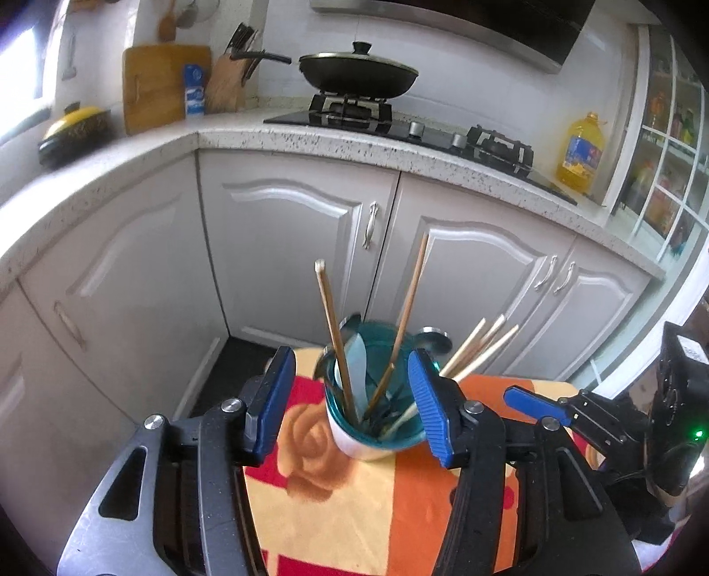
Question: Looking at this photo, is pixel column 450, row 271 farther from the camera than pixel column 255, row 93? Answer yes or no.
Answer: no

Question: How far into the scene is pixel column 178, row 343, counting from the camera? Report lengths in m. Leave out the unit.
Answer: 0.605

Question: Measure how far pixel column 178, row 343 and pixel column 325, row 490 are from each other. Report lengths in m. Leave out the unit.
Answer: 0.555

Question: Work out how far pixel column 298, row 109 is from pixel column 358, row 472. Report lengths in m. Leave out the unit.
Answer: 0.991

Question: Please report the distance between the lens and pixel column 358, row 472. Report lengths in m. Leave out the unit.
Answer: 0.279

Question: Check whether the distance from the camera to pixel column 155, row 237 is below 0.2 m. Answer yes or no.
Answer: no

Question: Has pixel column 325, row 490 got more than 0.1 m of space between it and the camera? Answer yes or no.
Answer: yes

